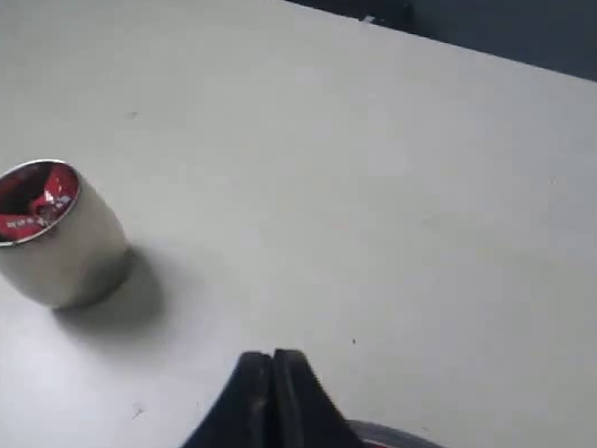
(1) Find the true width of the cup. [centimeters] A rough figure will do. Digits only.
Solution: 9
